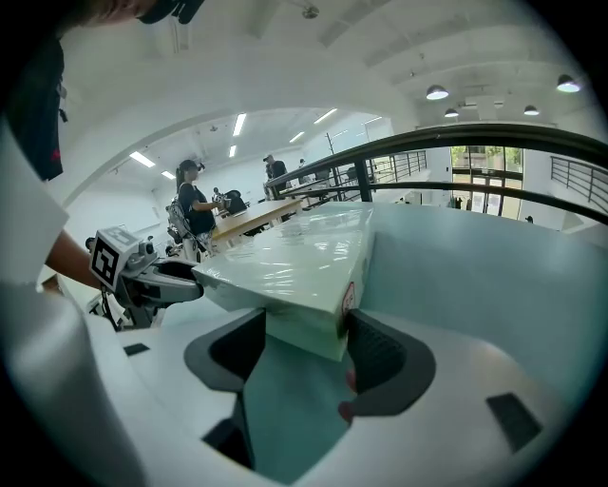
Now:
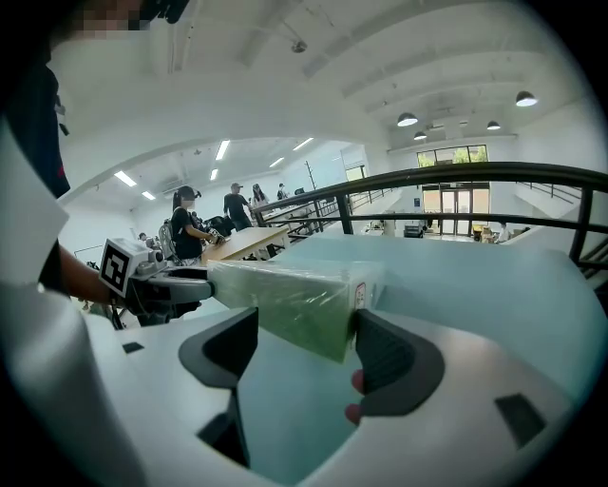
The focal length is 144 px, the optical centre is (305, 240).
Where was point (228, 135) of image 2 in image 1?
[241, 108]
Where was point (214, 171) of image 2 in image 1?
[232, 148]
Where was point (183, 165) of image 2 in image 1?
[201, 143]
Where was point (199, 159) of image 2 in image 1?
[216, 136]
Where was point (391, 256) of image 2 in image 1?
[415, 225]
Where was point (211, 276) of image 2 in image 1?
moved
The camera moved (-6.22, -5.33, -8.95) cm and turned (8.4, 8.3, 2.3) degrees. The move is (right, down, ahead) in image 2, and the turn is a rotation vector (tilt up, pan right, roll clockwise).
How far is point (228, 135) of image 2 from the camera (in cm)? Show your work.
Match in image 1: (241, 108)
Lens distortion: too large to triangulate
Depth by eye ≈ 165.2 cm
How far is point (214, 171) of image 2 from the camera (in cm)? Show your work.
Match in image 1: (232, 148)
Lens distortion: too large to triangulate
Depth by eye ≈ 461.0 cm
